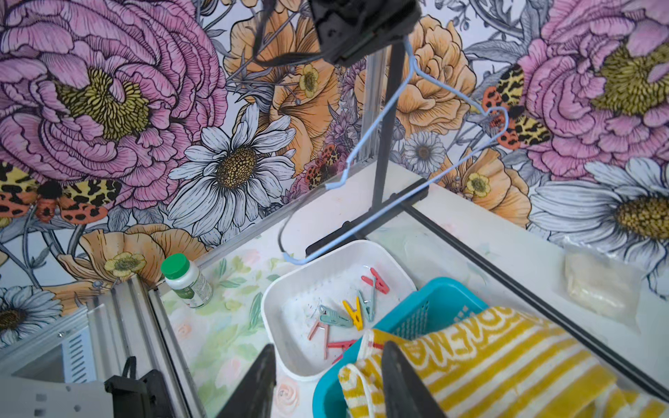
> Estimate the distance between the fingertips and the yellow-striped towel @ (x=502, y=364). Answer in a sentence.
That's about 11.3 inches.
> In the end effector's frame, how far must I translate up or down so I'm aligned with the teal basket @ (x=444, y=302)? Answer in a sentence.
The up/down move of the end effector in its own frame that lines it up with the teal basket @ (x=444, y=302) is 7.1 inches down.
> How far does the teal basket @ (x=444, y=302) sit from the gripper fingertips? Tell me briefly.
Around 12.8 inches, I'd say.
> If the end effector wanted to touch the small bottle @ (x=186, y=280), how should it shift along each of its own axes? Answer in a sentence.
Move the gripper 9.4 inches to the left, 6.8 inches down and 9.5 inches forward.
